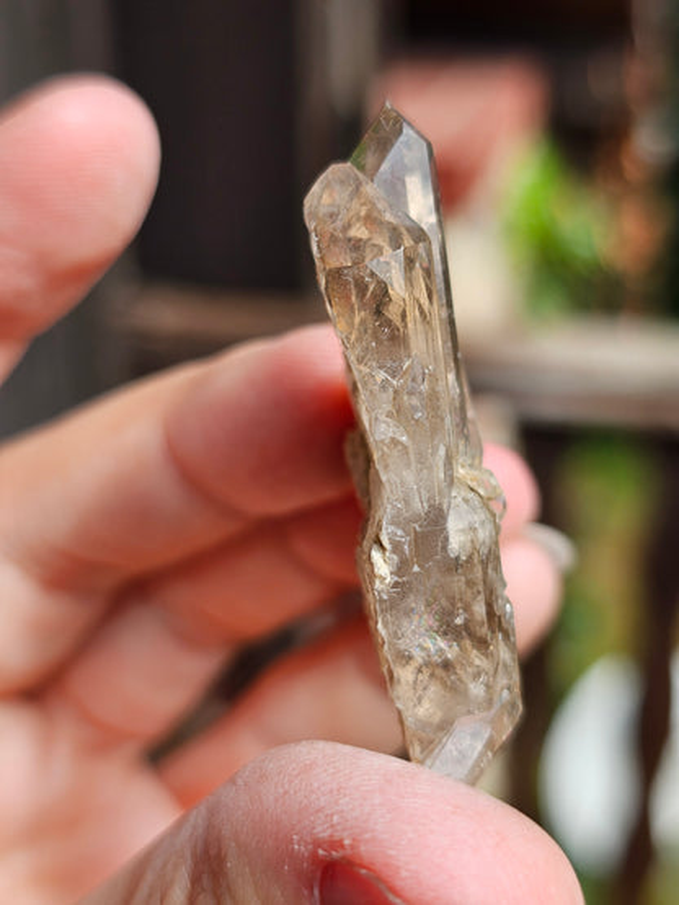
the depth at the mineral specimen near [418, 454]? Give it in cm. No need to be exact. approximately 11cm
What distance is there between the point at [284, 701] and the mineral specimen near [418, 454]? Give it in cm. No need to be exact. approximately 5cm
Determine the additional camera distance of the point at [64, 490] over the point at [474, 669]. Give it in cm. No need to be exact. approximately 2cm
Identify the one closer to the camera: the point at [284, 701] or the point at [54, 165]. the point at [54, 165]
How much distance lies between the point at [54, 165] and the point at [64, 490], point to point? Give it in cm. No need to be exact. approximately 3cm
